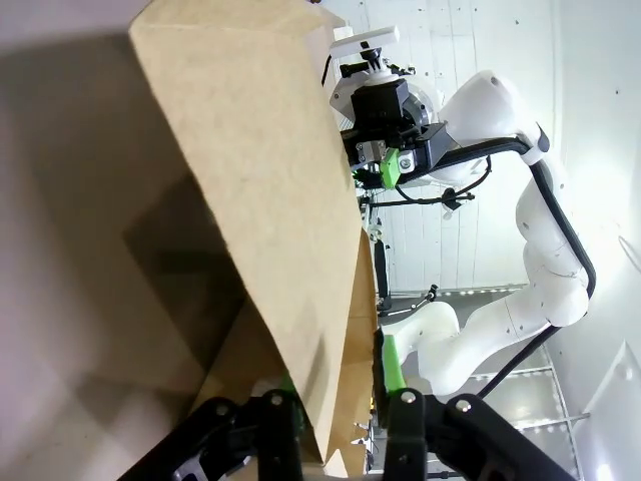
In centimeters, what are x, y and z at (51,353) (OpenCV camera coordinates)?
(-10.2, 4.1, 10.6)

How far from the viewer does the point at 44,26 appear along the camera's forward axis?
3.68 inches

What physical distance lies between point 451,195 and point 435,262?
174.3cm

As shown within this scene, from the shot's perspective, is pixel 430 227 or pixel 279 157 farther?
pixel 430 227

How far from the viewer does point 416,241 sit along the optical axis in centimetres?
366.9

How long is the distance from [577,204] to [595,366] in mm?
1522

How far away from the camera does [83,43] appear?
0.387ft

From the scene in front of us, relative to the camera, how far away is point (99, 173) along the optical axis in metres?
0.138

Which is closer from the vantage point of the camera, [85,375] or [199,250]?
[85,375]

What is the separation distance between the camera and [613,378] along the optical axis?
2.210 metres

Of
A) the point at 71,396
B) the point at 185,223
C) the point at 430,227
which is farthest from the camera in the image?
the point at 430,227

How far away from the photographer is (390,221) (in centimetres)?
359.2

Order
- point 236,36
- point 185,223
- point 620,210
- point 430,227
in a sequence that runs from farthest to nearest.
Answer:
1. point 430,227
2. point 620,210
3. point 185,223
4. point 236,36

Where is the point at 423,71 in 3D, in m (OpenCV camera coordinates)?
(0.854, -1.465, 2.727)

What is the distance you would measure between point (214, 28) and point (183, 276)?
0.453ft

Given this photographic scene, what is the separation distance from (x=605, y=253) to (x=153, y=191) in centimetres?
331.0

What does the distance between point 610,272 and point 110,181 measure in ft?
10.850

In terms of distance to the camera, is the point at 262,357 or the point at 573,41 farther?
the point at 573,41

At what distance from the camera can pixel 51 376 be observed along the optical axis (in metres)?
0.104

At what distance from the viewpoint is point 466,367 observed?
75.2 cm

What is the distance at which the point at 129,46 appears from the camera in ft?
0.489

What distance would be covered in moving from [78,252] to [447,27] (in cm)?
315.9

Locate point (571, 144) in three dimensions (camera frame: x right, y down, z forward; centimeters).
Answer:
(226.4, -91.7, 264.8)
